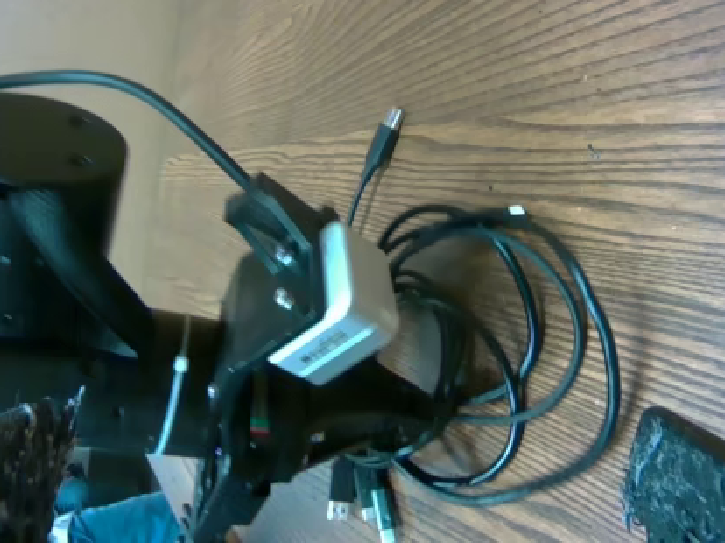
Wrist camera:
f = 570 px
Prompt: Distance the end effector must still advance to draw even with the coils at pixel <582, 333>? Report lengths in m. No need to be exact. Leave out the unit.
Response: 0.12

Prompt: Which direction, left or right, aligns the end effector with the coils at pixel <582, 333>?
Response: right

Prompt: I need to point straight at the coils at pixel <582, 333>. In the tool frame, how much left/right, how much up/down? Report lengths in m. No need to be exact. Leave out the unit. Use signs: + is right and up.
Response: [0.09, -0.06]

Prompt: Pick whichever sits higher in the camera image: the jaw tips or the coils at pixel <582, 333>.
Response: the coils at pixel <582, 333>

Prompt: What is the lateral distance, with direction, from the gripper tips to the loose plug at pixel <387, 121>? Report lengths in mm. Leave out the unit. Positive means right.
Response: 17

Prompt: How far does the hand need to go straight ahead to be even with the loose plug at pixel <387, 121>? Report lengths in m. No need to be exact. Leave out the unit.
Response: 0.28

